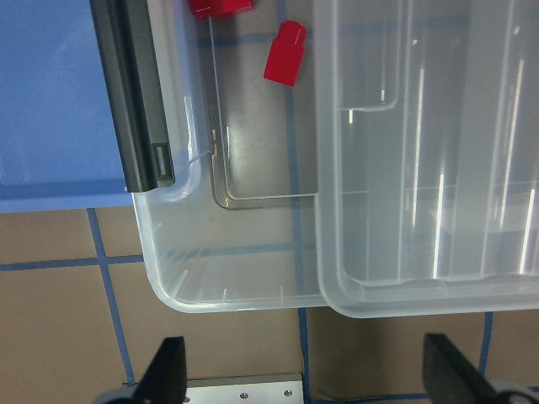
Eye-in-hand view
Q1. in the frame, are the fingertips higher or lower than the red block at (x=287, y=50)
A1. The fingertips are lower in the frame.

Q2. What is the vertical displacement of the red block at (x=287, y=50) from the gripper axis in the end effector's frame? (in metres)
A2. Seen from the wrist camera, the red block at (x=287, y=50) sits off the gripper axis vertically, at 0.176 metres up.

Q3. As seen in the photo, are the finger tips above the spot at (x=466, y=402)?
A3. Yes.

